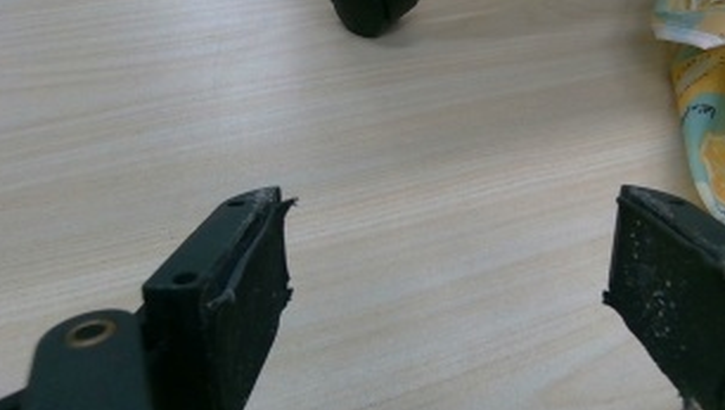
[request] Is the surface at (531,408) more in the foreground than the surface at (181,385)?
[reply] no
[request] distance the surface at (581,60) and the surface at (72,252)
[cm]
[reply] 23.4 centimeters
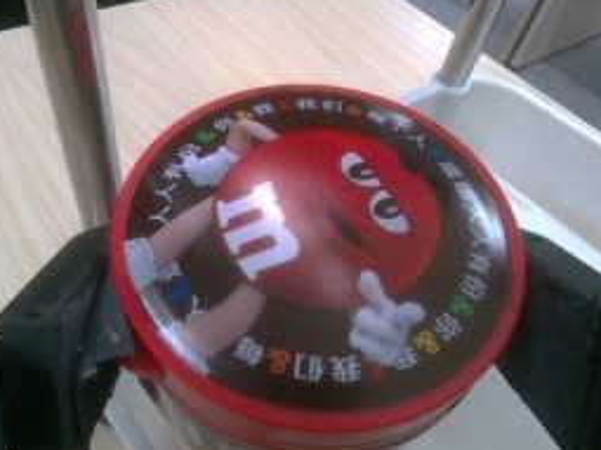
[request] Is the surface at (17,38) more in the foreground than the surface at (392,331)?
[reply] no
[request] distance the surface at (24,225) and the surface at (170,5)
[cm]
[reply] 22.4 centimeters
